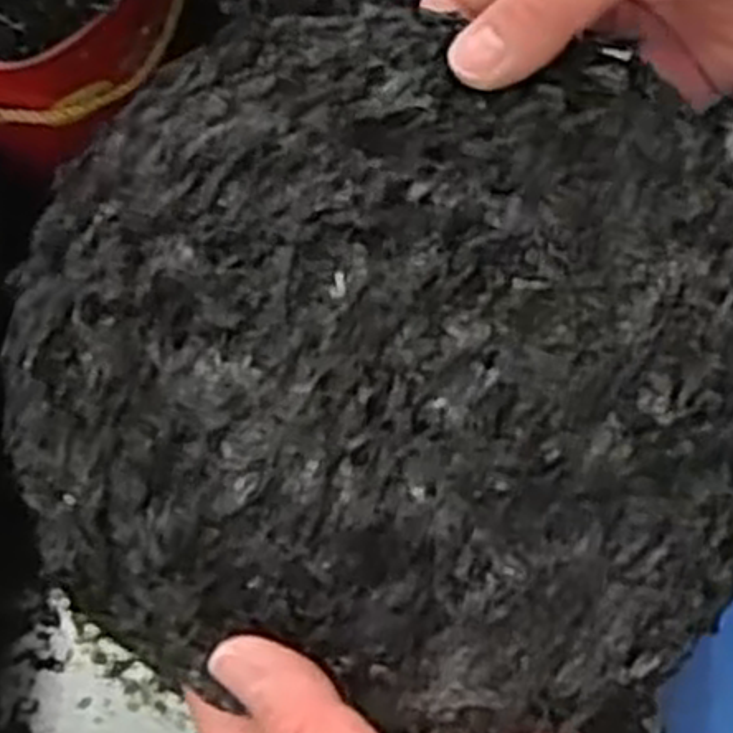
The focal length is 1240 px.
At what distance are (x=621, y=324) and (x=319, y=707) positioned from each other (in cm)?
11.6

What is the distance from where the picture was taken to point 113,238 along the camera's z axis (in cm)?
33.3

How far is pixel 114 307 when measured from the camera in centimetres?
32.7

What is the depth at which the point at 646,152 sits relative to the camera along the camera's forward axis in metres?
0.317

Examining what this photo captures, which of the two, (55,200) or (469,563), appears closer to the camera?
(469,563)

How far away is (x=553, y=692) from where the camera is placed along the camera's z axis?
0.977 ft

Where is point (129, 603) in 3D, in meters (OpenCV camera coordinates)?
(-0.061, 0.060, 0.320)

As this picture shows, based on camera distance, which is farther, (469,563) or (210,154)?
(210,154)

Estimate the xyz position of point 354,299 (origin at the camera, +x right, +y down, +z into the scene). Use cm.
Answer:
(-0.3, -1.7, 31.5)

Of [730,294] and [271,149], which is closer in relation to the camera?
[730,294]

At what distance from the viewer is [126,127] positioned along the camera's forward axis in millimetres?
342

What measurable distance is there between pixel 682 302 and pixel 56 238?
16.6 centimetres

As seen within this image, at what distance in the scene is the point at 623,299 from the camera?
30.3 centimetres

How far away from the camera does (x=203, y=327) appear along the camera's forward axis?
1.060ft

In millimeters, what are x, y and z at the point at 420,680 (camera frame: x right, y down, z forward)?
(13, 75, 304)

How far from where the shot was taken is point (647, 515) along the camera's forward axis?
294mm

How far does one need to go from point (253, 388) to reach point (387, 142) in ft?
0.247

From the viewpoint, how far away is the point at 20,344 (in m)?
0.331

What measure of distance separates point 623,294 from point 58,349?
0.481ft

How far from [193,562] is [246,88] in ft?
0.428

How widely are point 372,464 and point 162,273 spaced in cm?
7.5
